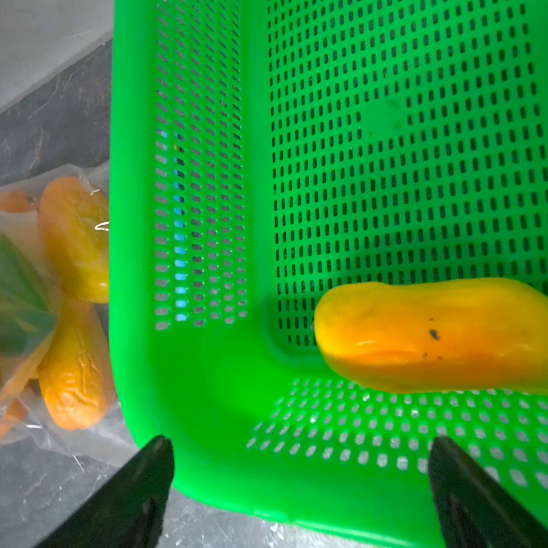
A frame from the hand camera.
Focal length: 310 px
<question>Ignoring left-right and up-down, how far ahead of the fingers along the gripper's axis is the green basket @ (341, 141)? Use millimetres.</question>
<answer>About 165 millimetres.</answer>
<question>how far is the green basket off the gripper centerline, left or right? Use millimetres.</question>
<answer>23 millimetres to the right.</answer>
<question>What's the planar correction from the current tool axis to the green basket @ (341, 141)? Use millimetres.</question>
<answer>23 millimetres to the right, 70 millimetres up.</answer>
